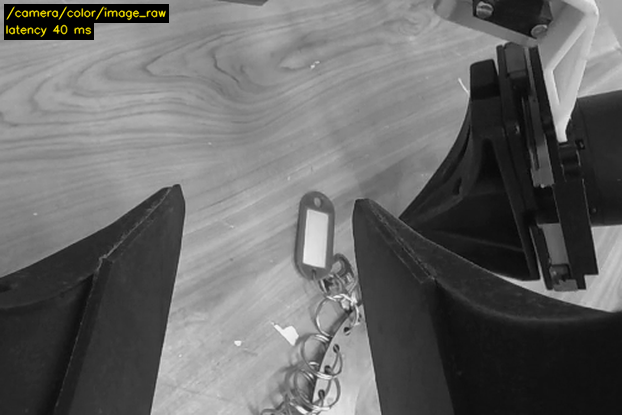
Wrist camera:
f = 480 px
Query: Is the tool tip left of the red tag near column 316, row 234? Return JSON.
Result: {"answer": true}
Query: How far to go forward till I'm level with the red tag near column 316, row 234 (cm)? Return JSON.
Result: {"answer_cm": 5.0}
